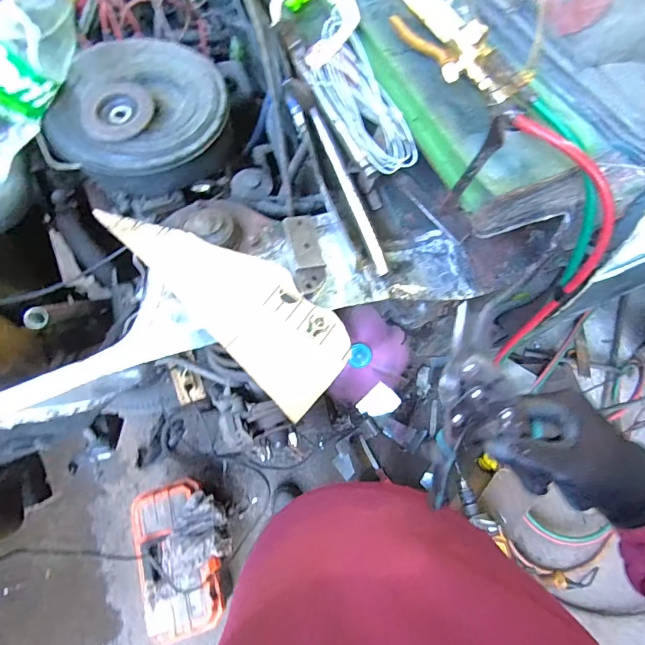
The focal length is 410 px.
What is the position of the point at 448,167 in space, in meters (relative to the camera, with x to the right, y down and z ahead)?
(0.168, -0.203, 0.528)

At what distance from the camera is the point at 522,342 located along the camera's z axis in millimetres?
1529

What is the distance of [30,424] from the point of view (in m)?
0.603

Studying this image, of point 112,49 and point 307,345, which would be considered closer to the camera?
point 307,345

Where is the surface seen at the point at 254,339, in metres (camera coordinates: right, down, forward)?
(-0.075, 0.020, 0.488)

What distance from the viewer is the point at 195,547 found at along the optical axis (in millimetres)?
1184

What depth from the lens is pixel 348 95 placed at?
56.9cm

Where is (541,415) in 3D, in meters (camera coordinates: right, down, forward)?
(0.180, 0.076, 0.323)

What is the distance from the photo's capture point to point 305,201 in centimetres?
63.4

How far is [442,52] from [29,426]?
0.744m

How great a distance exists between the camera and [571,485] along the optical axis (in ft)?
0.981

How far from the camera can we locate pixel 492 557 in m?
0.328

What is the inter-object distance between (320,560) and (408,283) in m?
0.360

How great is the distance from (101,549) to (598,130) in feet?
5.622

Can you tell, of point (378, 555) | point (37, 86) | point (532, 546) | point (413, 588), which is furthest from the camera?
point (532, 546)

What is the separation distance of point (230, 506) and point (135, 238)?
3.653 feet

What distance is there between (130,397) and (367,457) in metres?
0.806

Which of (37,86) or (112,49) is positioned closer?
(37,86)

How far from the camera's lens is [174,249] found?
0.535m

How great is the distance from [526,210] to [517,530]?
4.231 ft

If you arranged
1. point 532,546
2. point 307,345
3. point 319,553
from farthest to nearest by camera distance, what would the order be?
point 532,546
point 307,345
point 319,553

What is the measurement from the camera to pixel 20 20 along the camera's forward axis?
0.550 m

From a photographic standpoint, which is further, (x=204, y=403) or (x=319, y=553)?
(x=204, y=403)
